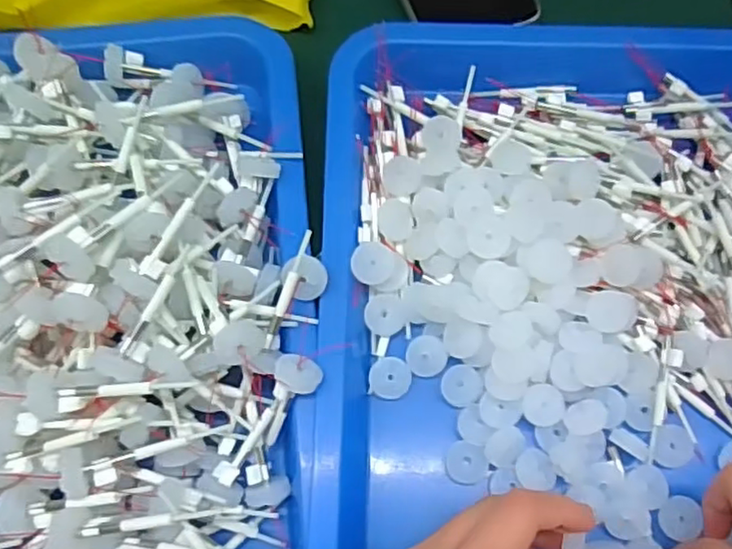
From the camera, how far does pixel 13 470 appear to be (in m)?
0.275

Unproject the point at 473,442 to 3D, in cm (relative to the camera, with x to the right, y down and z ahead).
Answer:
(5.3, 8.3, 29.9)

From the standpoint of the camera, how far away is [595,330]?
304mm

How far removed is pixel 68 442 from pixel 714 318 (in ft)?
1.012

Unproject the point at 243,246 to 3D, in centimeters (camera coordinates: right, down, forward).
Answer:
(-5.6, -1.1, 31.7)

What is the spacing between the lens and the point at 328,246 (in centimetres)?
32.3

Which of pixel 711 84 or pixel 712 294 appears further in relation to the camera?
pixel 711 84

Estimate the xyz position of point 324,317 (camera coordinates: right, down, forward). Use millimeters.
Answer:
(-18, 22, 310)

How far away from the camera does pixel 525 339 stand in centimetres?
29.5

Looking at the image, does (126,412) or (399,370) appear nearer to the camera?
(126,412)

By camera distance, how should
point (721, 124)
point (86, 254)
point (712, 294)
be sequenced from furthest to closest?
point (721, 124) > point (712, 294) > point (86, 254)

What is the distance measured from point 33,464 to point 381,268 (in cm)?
17.2

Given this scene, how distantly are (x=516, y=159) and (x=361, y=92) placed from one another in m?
0.092

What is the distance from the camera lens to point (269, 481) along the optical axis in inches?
11.84

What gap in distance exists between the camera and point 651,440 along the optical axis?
0.963ft

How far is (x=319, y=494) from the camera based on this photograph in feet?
0.921

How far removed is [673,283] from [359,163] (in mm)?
174

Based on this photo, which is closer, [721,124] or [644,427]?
[644,427]

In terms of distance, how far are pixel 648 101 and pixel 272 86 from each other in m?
0.215

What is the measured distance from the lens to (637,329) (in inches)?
12.24

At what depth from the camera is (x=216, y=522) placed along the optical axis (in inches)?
11.39

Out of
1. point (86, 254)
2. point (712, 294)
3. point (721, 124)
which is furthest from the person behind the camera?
point (721, 124)

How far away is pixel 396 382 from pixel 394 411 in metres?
0.014
